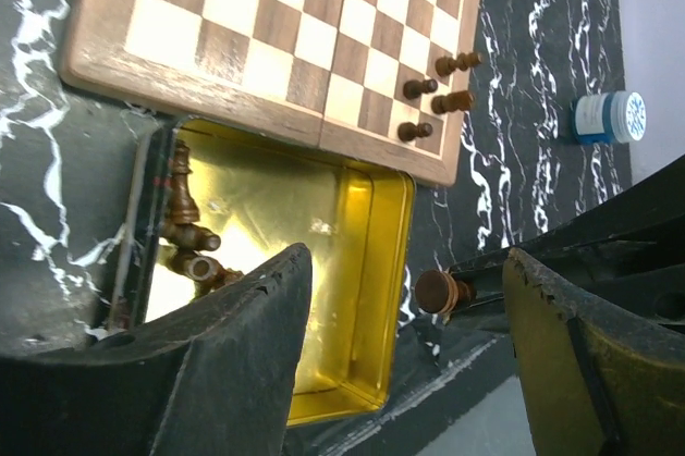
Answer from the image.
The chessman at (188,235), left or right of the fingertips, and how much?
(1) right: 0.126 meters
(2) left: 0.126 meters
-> 2
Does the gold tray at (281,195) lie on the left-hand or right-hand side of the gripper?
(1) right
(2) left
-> 2
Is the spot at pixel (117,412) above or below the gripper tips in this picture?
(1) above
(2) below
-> 2
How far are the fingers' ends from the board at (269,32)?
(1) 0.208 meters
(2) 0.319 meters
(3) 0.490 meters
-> 1
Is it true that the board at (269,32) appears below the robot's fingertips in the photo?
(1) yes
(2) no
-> 2
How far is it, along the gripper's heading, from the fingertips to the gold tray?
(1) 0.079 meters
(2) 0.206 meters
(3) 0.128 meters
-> 3
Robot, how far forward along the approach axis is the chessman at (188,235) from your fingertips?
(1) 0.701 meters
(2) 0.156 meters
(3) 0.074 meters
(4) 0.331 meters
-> 3
